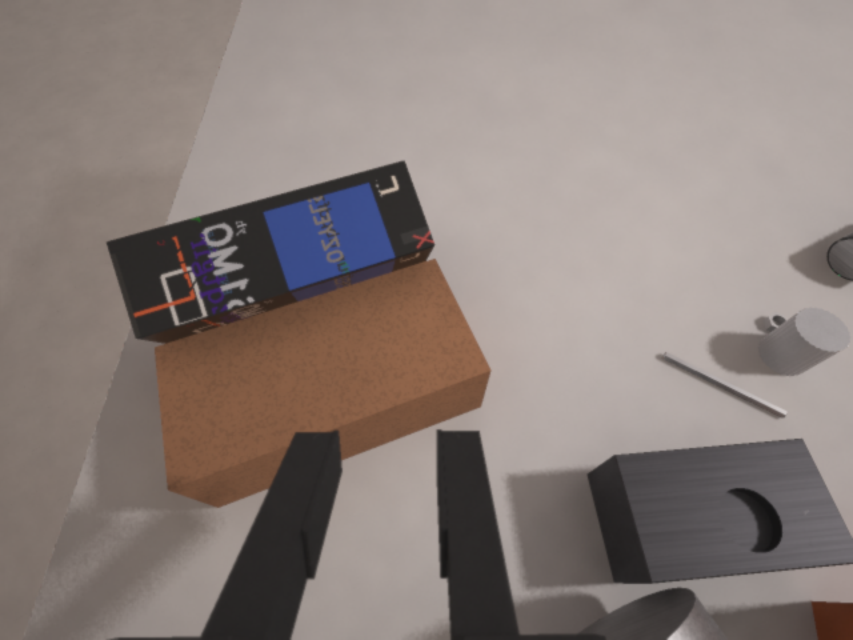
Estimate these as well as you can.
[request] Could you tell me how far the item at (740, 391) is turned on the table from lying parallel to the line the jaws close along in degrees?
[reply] 33 deg
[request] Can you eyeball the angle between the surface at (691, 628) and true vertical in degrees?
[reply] 59 deg
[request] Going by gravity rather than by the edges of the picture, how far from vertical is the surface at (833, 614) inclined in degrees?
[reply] 0 deg
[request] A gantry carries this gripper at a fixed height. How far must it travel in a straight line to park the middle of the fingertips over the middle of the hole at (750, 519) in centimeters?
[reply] 12.5 centimetres
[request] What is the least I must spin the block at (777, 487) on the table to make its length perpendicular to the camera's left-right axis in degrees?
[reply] 86 deg
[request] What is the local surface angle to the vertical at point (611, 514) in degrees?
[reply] 0 deg
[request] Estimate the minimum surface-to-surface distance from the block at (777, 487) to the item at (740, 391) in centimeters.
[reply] 2.8 centimetres
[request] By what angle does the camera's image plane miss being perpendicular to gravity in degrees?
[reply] 30 deg
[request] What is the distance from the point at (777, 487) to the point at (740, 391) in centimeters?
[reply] 6.4 centimetres
